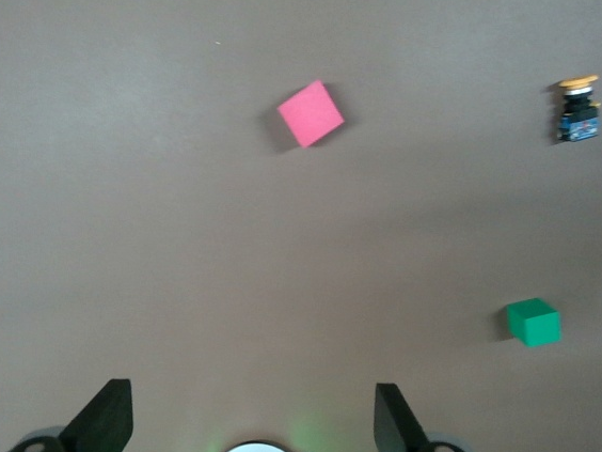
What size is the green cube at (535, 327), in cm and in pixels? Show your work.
True size ≈ 6.8 cm
Edges: (529, 299), (539, 344)
Size in pixels = sqrt((539 - 529)^2 + (344 - 299)^2) = 46 px
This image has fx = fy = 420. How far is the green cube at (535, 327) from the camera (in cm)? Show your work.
Depth = focal length * true size / size in pixels = 420 * 6.8 / 46 = 62.1 cm
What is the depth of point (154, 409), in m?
0.701
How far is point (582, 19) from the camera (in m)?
0.529
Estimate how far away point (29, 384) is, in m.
0.685
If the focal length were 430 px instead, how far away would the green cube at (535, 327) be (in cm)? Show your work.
Depth = focal length * true size / size in pixels = 430 * 6.8 / 46 = 63.6 cm
